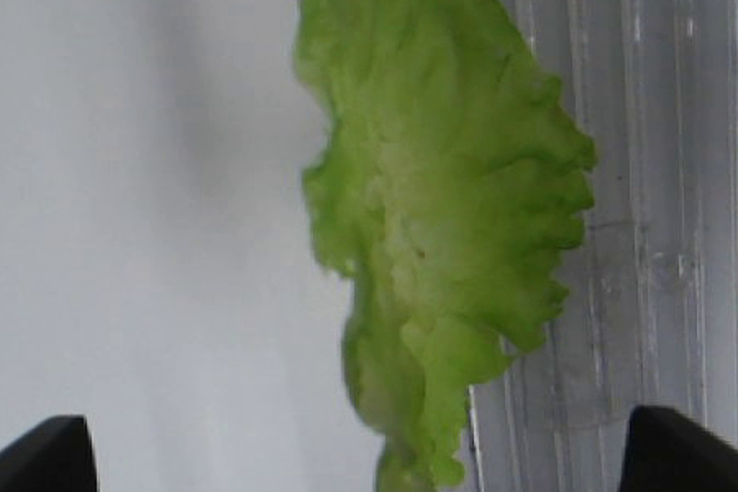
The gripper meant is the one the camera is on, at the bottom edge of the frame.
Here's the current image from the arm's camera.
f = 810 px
What advance is still needed to bring the fingertips level with the lettuce seen at (448, 194)?
=> 6.2 cm
For a straight-on approach to the lettuce seen at (448, 194), what lateral and vertical repositioning does the gripper need first?
=> Right: 2.1 cm; up: 2.4 cm
